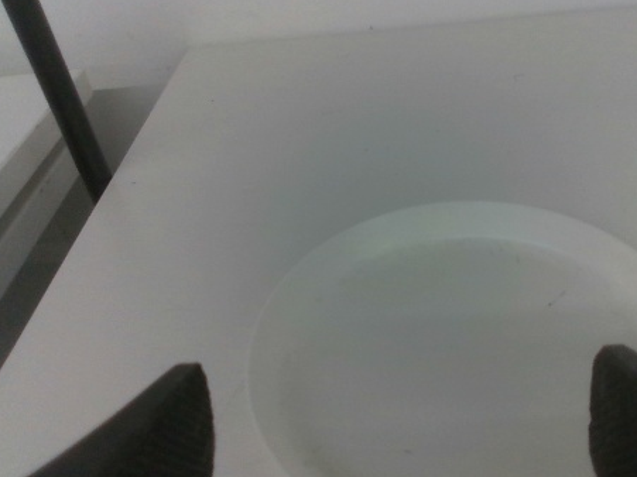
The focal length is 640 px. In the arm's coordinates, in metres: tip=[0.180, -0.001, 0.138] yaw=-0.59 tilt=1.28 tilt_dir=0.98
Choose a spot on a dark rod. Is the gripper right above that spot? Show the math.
Dark rod: at (52, 67)
Going straight down, the gripper lands: below the image
Error right in the image ≈ -0.199 m
Error up in the image ≈ 0.292 m
Image right, in the arm's axes = (cos(yaw), sin(yaw)) = (cos(-0.59), sin(-0.59)) = (0.831, -0.556)
Image up, in the arm's axes = (-sin(yaw), cos(yaw)) = (0.556, 0.831)
Move = error right × image right + error up × image up = -0.199 × (0.831, -0.556) + 0.292 × (0.556, 0.831) = (-0.003, 0.353) m
Target = tip + move = (0.180, -0.001) + (-0.003, 0.353) = (0.177, 0.352) m
Distance to move = √((-0.003)² + 0.353²) = 0.353 m
Lined up (within 0.02 m)? 0.353 ≥ 0.02, so no
